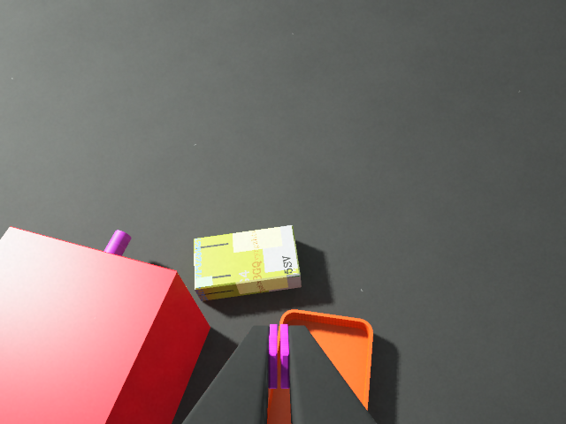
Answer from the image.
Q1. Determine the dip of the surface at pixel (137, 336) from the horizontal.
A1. 0°.

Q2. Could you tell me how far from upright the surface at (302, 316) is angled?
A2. 5°.

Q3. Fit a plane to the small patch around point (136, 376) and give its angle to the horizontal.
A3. 90°.

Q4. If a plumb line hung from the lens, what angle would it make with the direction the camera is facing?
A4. 33°.

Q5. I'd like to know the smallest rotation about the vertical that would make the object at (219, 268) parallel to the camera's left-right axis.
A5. 7°.

